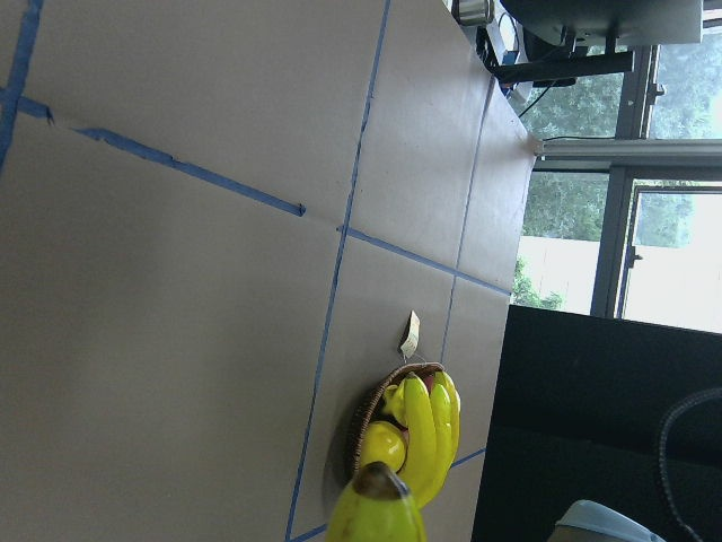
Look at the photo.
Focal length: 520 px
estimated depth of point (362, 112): 66.6 cm.
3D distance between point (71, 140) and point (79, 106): 2.5 cm.
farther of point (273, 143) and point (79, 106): Point (273, 143).
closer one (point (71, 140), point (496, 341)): Point (71, 140).
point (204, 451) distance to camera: 50.4 cm.
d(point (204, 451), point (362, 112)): 43.6 cm.
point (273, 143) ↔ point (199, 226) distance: 12.5 cm.
